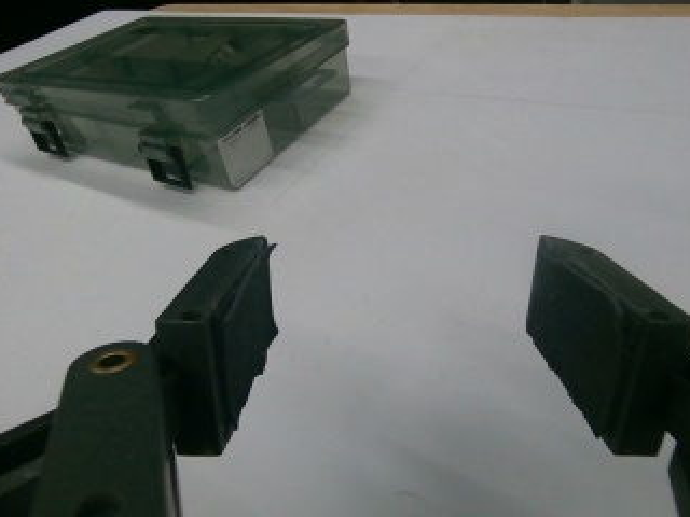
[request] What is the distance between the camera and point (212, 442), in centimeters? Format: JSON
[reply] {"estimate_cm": 7.5}
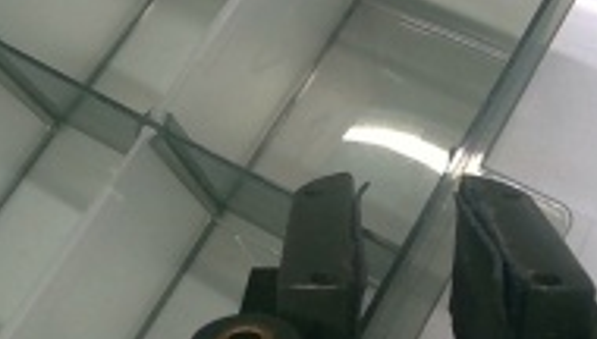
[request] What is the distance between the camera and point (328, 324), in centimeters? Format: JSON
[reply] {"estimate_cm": 7.4}
